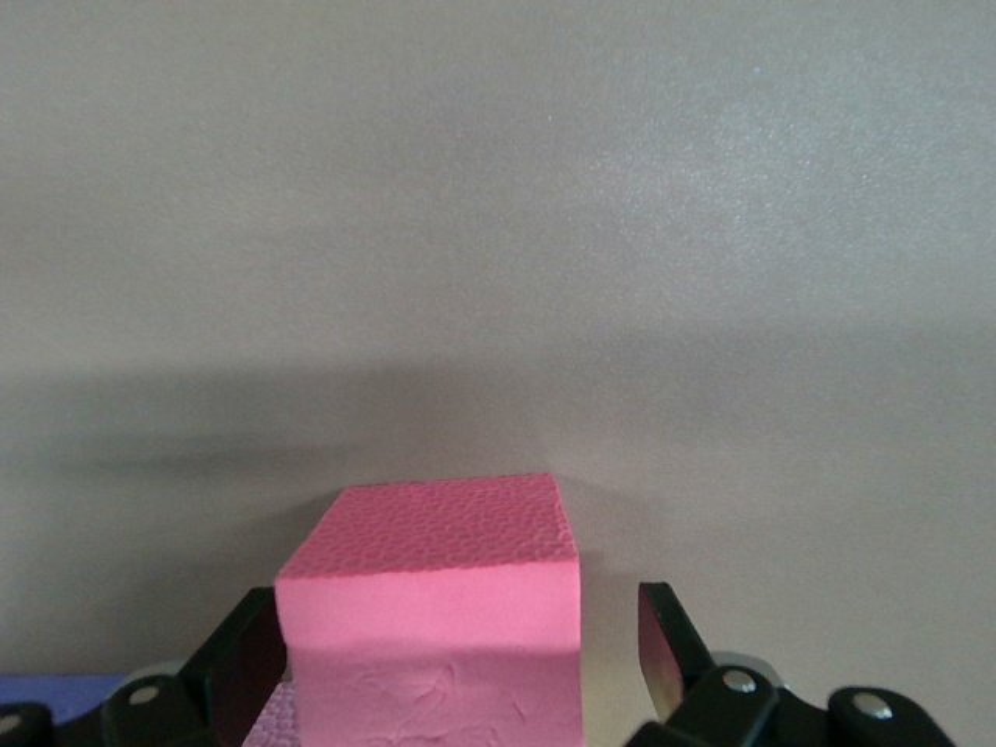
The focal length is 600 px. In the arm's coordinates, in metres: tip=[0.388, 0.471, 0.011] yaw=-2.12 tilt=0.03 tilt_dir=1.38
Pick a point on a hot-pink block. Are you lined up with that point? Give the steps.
Hot-pink block: at (436, 599)
Going straight down, the gripper lands at: (462, 595)
Error right in the image: about 0.000 m
Error up in the image: about 0.023 m
Image right, in the arm's axes = (cos(yaw), sin(yaw)) = (cos(-2.12), sin(-2.12)) = (-0.522, -0.853)
Image up, in the arm's axes = (-sin(yaw), cos(yaw)) = (0.853, -0.522)
Move = error right * image right + error up * image up = 0.000 * (-0.522, -0.853) + 0.023 * (0.853, -0.522) = (0.020, -0.012) m
Target = tip + move = (0.388, 0.471) + (0.020, -0.012) = (0.408, 0.459) m
Length of the move = sqrt(0.020^2 + (-0.012)^2) = 0.023 m
Lined up (within 0.02 m)? 0.023 >= 0.02, so no
